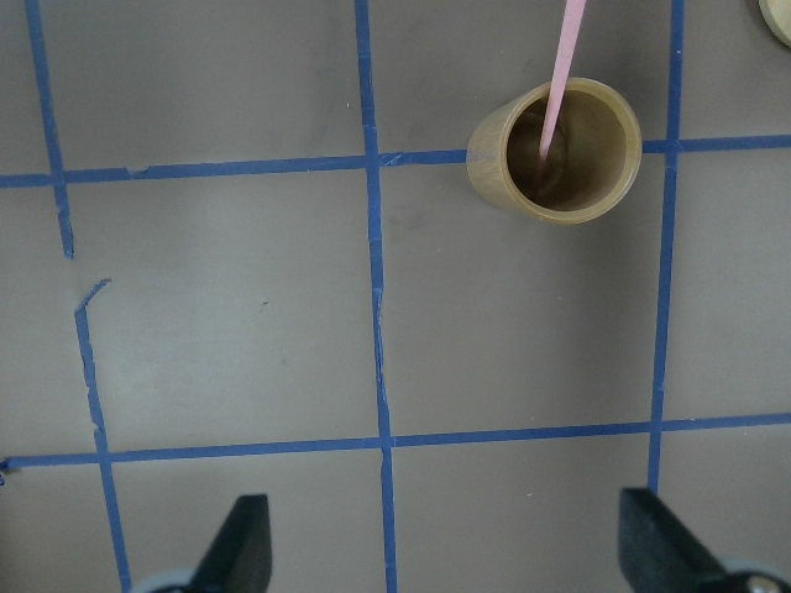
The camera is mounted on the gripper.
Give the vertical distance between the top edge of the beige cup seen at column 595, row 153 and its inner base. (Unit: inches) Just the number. 5
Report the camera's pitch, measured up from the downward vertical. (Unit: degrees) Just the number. 13
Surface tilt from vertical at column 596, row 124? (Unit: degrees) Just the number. 2
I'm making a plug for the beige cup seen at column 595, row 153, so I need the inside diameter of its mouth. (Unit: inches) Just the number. 3
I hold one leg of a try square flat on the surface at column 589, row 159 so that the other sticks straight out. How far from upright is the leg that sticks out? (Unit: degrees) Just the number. 90
